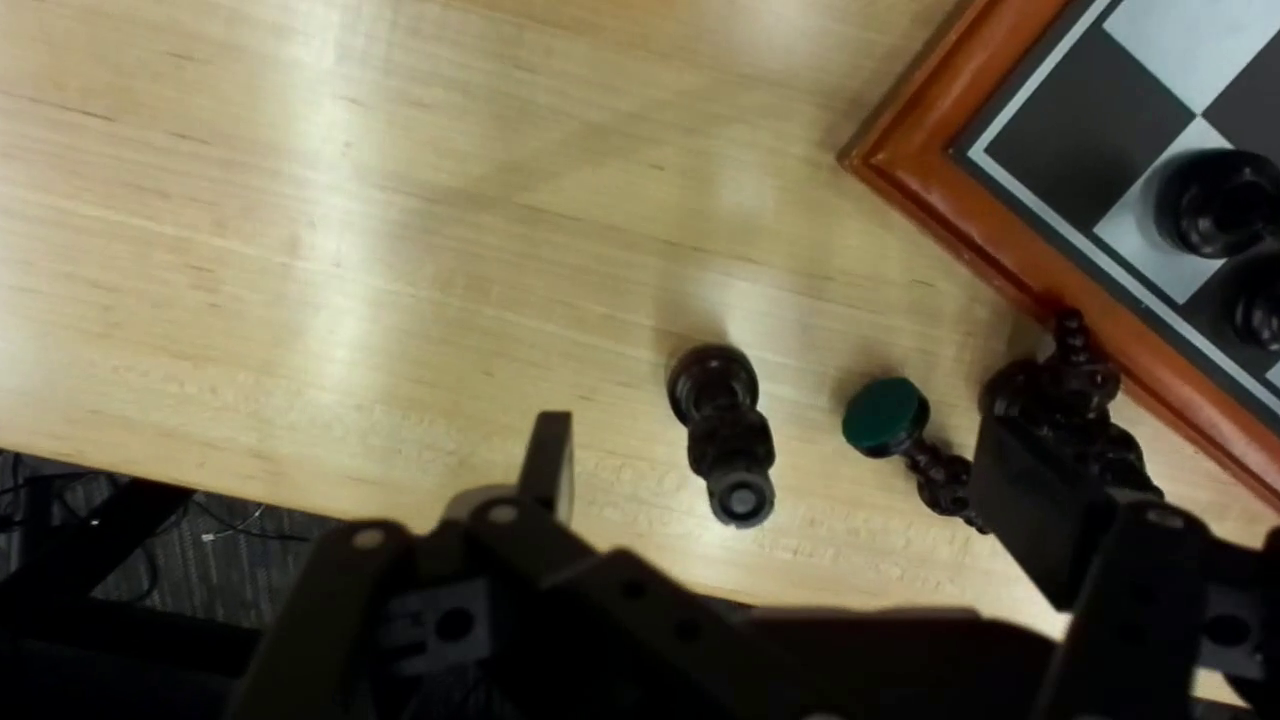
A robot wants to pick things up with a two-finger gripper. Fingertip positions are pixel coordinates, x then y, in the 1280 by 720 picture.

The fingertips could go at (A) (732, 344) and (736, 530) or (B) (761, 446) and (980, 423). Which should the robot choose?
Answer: A

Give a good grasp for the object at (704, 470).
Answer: [[614, 453], [835, 426]]

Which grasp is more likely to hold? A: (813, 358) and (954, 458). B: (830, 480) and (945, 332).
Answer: B

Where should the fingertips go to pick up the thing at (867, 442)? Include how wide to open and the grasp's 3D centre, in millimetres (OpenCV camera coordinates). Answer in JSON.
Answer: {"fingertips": [[840, 343], [909, 467]], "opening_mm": 53, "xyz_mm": [78, 16, 246]}

